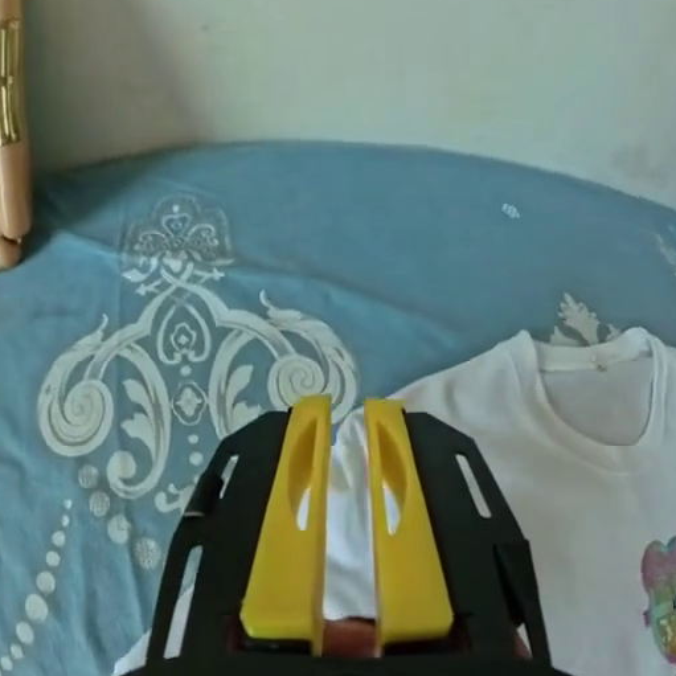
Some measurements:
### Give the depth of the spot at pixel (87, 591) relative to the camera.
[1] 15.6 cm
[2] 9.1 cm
1

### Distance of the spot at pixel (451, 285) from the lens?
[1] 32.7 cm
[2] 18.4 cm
1

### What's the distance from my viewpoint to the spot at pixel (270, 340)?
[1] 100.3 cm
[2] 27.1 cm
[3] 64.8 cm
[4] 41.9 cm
2

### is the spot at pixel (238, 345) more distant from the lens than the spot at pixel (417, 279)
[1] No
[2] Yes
1

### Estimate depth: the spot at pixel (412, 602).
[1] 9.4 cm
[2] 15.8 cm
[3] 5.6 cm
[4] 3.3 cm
3

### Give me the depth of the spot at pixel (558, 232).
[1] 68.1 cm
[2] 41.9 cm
2

